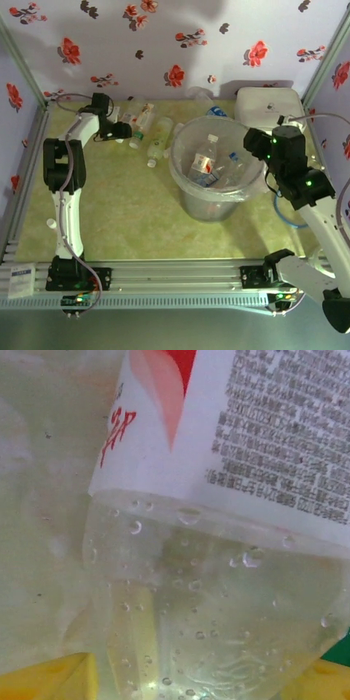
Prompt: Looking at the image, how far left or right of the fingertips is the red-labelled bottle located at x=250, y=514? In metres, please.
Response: right by 0.010

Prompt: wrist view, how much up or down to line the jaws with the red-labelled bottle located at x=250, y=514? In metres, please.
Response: up by 0.051

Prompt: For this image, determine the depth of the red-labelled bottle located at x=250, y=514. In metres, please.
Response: 0.053

